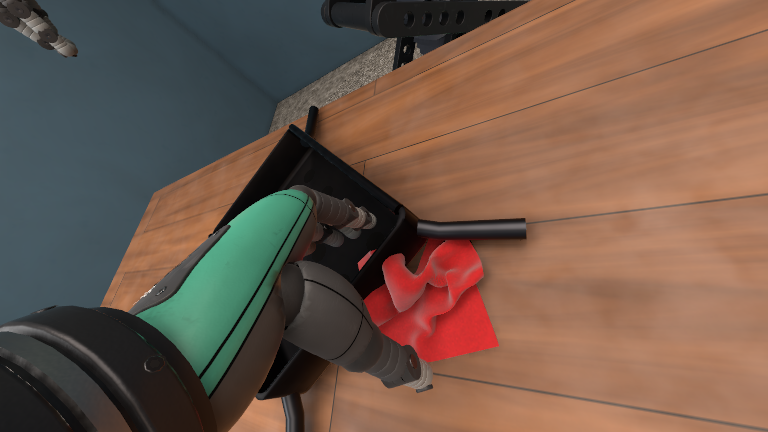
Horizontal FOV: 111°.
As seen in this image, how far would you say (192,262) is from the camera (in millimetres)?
84

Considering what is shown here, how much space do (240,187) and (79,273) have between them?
1.486 m

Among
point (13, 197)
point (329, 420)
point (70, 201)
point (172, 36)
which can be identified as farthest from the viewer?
point (172, 36)

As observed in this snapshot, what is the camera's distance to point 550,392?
0.161m

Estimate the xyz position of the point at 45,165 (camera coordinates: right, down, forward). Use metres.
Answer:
(-1.596, -0.238, 1.268)

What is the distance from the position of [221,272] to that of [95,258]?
191.4 centimetres

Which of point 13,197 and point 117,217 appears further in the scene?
point 117,217

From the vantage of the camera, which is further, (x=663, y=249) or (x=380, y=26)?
(x=380, y=26)

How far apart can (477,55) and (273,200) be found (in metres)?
0.293

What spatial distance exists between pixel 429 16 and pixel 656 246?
21.22 inches

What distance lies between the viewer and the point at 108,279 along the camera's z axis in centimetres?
138.6

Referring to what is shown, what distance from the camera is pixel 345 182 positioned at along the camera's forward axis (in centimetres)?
33.2

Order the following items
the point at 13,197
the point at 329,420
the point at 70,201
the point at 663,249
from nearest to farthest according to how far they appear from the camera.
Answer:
the point at 663,249 → the point at 329,420 → the point at 13,197 → the point at 70,201

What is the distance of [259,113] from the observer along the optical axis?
2296mm

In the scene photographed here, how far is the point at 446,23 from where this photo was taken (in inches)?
21.01

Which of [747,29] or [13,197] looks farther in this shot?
[13,197]

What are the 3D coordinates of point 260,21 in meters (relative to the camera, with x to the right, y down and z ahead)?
(-0.832, -1.311, 1.813)

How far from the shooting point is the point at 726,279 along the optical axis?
141mm

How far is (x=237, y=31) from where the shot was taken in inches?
74.37

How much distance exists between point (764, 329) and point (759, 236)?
0.154 feet

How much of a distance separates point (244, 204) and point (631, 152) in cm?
42.4

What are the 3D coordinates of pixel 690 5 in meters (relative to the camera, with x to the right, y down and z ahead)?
(0.227, -0.156, 0.199)

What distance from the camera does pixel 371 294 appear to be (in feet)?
0.744
